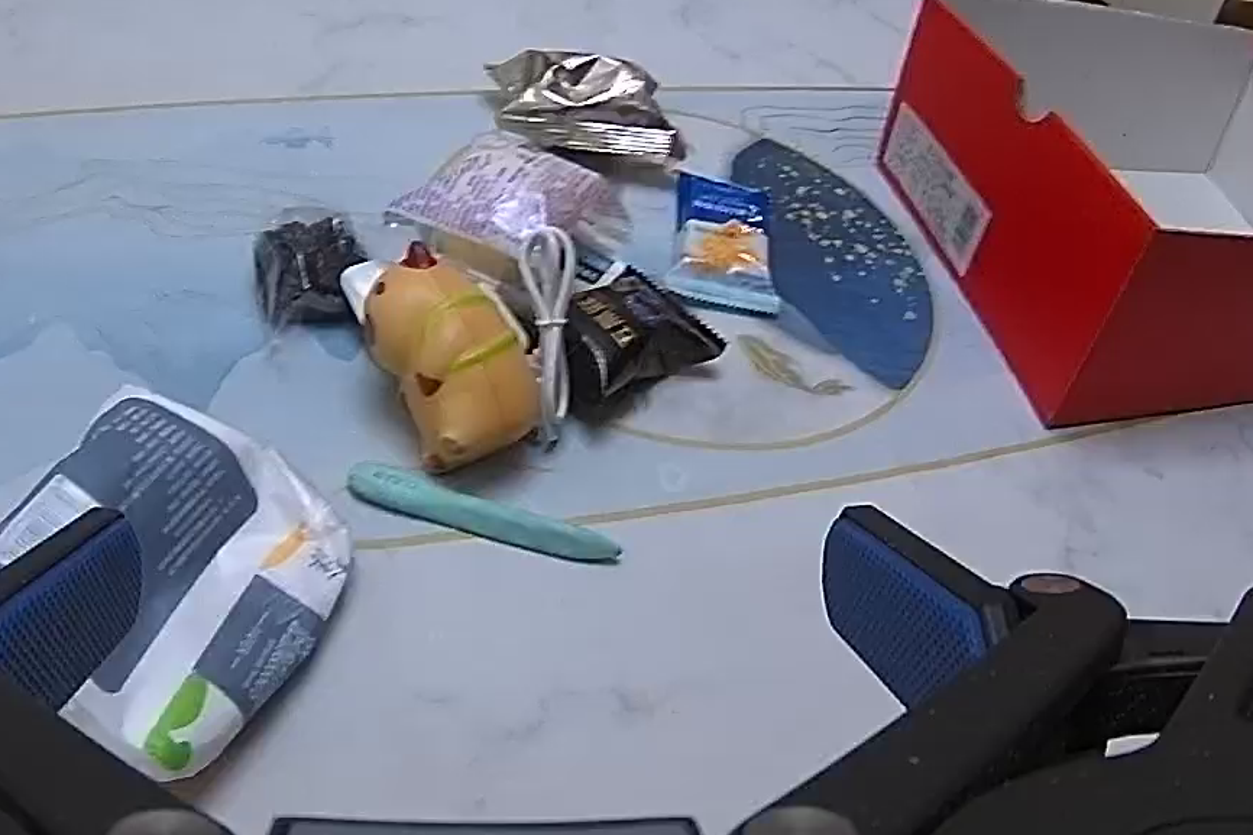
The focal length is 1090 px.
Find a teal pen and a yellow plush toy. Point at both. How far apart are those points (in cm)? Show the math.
Teal pen: pixel (387, 486), depth: about 36.4 cm
Yellow plush toy: pixel (459, 363), depth: about 36.0 cm
Difference in the image plane: about 5.0 cm
Depth difference = 36.4 - 36.0 = 0.4 cm
Straight-line distance = sqrt(difference in the image plane^2 + depth difference^2) = sqrt(5.0^2 + 0.4^2) = 5.0 cm
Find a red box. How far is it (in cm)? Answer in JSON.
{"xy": [1101, 265], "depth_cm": 38.6}
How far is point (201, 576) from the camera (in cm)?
30.4
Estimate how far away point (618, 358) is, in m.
0.397
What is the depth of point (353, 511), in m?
0.364
